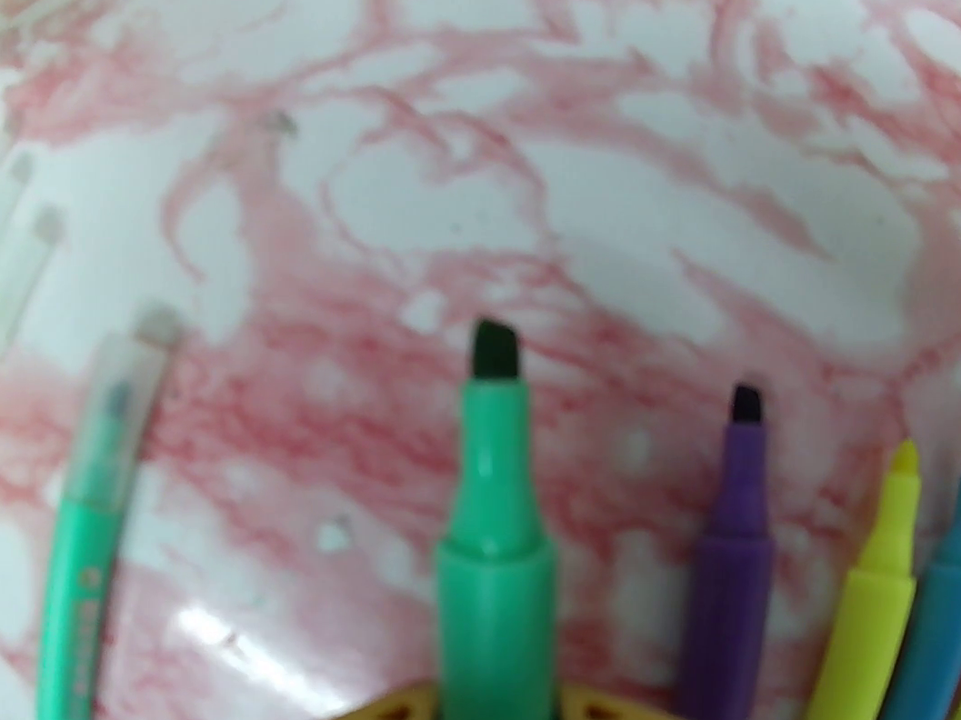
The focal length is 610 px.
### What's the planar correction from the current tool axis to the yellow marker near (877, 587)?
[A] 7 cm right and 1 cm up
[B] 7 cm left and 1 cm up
A

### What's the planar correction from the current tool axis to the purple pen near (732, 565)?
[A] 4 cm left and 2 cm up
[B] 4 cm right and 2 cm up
B

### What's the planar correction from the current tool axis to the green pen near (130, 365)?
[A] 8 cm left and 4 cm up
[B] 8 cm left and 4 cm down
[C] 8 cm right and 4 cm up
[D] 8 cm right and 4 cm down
A

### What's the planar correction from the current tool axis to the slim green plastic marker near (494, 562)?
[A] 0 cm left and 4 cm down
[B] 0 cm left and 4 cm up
B

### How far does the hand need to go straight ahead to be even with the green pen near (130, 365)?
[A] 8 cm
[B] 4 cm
B

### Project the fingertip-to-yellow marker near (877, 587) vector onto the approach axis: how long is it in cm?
1 cm.

